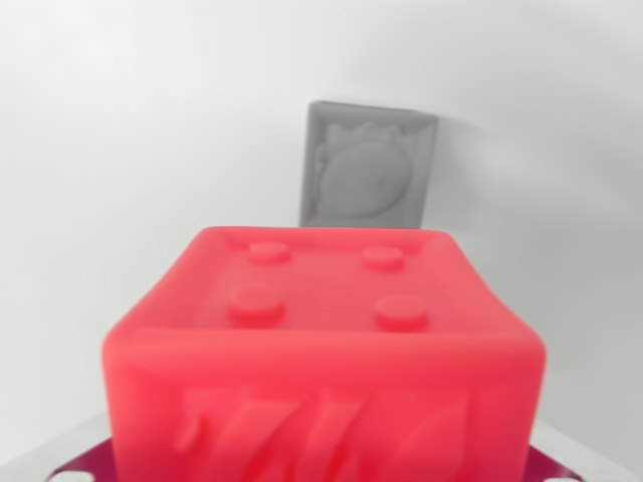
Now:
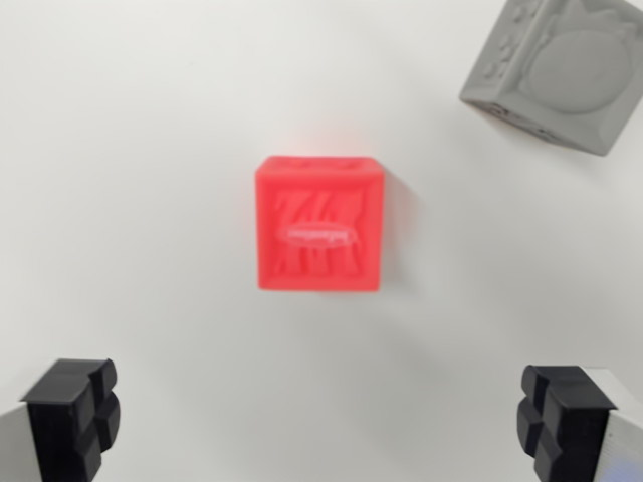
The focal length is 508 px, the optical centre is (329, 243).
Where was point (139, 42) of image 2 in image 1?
[24, 253]
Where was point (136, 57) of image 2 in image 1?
[26, 265]
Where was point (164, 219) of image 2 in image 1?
[101, 382]
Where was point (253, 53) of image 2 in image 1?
[117, 229]
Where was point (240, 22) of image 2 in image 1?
[96, 209]
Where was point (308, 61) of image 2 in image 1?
[165, 219]
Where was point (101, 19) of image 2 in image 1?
out of view
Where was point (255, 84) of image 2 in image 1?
[129, 252]
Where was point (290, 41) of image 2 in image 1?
[143, 209]
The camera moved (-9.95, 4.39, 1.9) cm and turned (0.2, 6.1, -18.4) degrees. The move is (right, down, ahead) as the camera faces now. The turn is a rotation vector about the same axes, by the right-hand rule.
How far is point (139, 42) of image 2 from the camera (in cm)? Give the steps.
In image 1: (24, 253)
Lens distortion: small
With the camera's turn undone = (24, 253) rotated by (-0.2, -6.1, 18.4) degrees = (-40, 143)
Shift in x = -40 - 139 = -179 px
Pixels from centre = -40 - 329 = -369 px
Depth = (focal length · move right - pixels from centre · move ahead) / shift = (508 · (-9.95) - (-369) · 1.9) / (-179) = (-5054.6 - (-701.1)) / (-179) = -4353.5 / (-179) = 24.3 cm
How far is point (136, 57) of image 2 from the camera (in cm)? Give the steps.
In image 1: (26, 265)
Lens distortion: small
With the camera's turn undone = (26, 265) rotated by (-0.2, -6.1, 18.4) degrees = (-43, 156)
Shift in x = -43 - 136 = -179 px
Pixels from centre = -43 - 329 = -372 px
Depth = (focal length · move right - pixels from centre · move ahead) / shift = (508 · (-9.95) - (-372) · 1.9) / (-179) = (-5054.6 - (-706.8)) / (-179) = -4347.8 / (-179) = 24.3 cm
